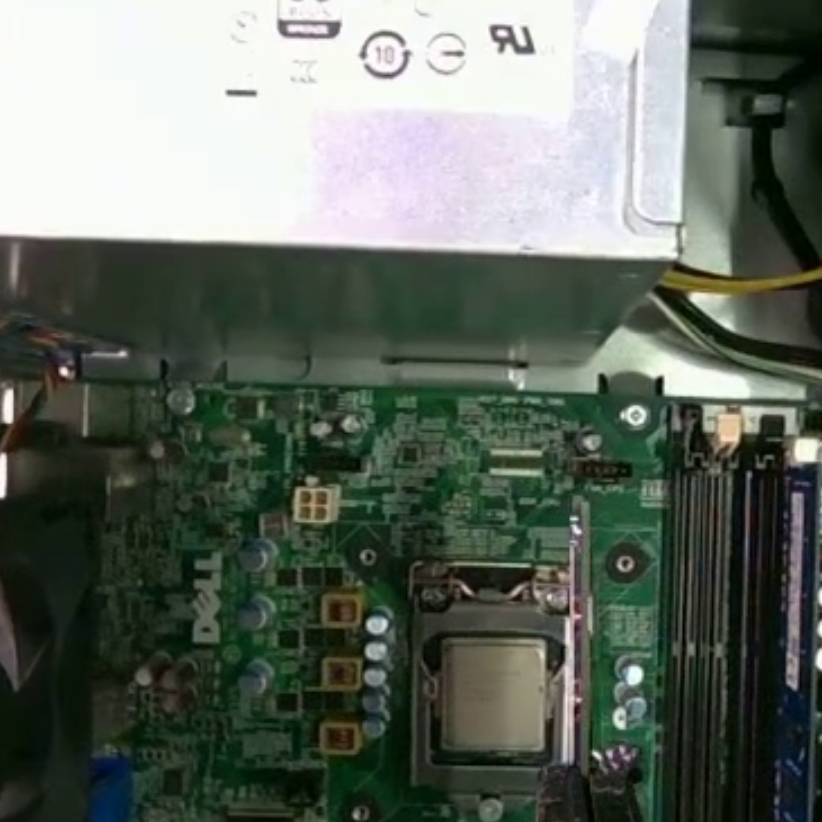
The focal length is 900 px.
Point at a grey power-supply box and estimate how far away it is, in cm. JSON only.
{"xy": [170, 127], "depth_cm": 11.9}
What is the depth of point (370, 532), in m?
0.260
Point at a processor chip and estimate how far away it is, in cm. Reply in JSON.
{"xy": [496, 676], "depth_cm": 25.5}
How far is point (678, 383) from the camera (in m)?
0.272
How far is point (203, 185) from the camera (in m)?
0.119
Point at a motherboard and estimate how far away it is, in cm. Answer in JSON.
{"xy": [390, 600], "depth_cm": 26.0}
